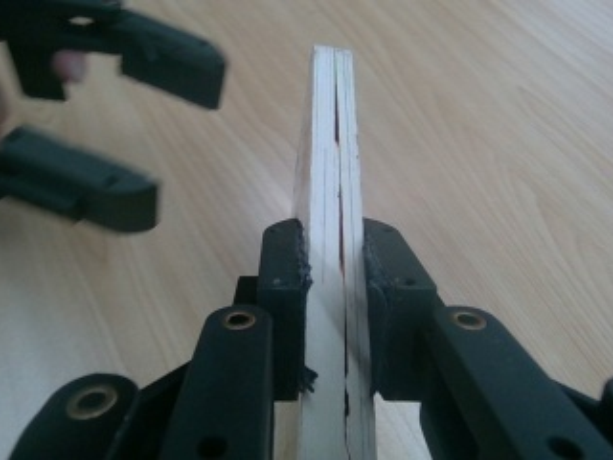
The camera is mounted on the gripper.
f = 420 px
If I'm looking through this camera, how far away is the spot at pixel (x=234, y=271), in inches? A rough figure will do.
Its depth is about 9 in.

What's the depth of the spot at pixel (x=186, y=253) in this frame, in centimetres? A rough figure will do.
It's about 23 cm away.

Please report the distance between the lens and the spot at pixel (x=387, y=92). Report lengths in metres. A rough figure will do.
Depth: 0.28 m.

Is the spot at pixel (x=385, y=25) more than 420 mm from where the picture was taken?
no

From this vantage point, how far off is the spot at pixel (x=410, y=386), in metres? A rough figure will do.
Roughly 0.08 m from the viewpoint.

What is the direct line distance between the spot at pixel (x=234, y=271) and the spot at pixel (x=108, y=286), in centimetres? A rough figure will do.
7 cm or so.

